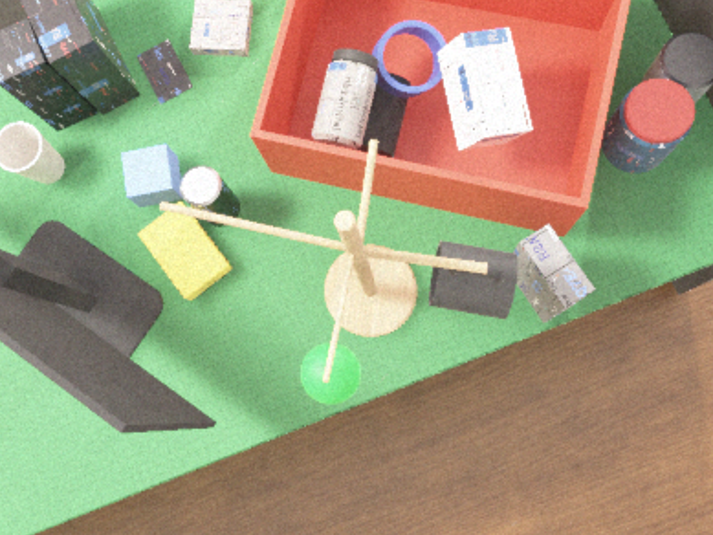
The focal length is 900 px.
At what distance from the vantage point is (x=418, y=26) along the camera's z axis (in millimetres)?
1135

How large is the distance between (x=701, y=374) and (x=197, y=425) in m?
1.164

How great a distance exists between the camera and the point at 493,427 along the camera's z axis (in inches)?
71.24

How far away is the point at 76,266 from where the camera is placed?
123.4cm

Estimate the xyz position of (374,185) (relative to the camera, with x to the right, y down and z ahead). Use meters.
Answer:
(0.023, -0.106, 1.180)

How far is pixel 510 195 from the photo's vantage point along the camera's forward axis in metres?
1.064

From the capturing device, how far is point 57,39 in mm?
1084

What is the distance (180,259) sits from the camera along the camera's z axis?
119.9 centimetres

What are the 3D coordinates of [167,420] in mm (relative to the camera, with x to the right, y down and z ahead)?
(-183, 148, 873)

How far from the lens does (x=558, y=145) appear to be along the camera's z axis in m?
1.225

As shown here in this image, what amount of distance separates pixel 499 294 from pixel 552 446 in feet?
3.102

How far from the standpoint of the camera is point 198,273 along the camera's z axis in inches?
47.01

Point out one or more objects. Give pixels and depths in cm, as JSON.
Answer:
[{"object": "jar", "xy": [647, 125], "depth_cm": 108.3}, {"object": "box", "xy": [70, 28], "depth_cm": 108.6}]
